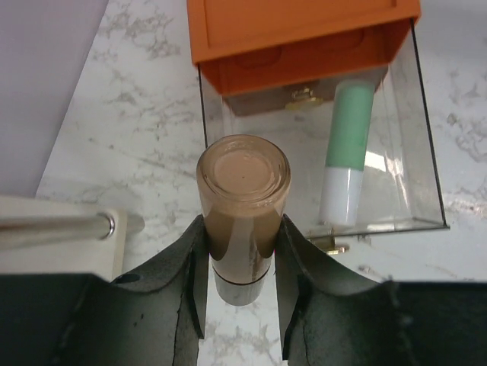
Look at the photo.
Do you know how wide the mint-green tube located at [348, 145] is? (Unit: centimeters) 3.0
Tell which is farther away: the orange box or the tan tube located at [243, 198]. orange box
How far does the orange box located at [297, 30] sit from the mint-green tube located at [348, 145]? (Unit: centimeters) 9.4
